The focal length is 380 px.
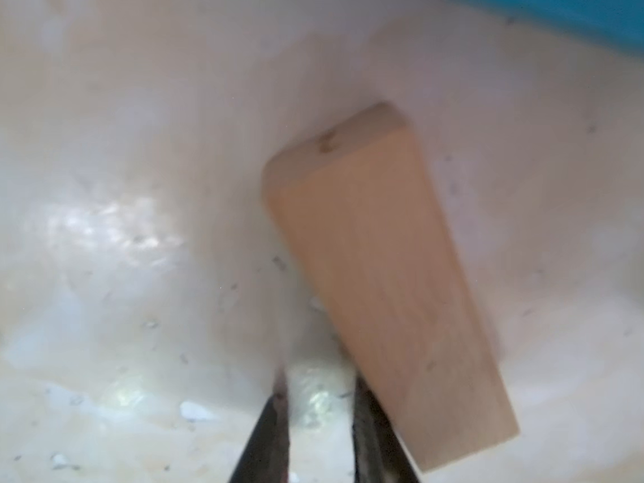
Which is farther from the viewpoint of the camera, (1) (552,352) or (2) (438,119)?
(1) (552,352)

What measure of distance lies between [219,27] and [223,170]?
0.89 inches

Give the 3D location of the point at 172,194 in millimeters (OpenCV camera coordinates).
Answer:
(-28, -8, 71)

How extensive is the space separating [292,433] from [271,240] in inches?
2.21

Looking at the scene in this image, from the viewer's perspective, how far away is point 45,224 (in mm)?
71

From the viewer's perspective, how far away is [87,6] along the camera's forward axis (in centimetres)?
5.5

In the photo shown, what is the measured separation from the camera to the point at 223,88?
6.2 cm

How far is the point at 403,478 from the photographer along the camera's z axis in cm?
7.2

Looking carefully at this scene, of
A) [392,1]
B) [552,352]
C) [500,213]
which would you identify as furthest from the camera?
[552,352]

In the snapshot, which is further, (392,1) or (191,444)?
(191,444)

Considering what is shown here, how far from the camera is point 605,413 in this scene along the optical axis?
0.114 meters

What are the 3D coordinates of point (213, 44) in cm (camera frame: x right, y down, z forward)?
(-1.7, -3.0, 5.8)

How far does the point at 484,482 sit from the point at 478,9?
126mm

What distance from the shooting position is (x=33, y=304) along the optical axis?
8.0 centimetres

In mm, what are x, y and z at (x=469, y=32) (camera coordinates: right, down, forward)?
(25, -33, 60)

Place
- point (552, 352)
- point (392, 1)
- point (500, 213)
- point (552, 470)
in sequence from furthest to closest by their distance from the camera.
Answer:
point (552, 470), point (552, 352), point (500, 213), point (392, 1)

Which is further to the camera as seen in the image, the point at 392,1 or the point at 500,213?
the point at 500,213

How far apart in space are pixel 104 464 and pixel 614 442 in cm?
14.7

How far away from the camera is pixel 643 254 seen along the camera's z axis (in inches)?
3.42

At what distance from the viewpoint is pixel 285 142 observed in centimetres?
6.7

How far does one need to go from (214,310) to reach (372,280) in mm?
38

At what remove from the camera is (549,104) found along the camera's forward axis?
2.65 inches
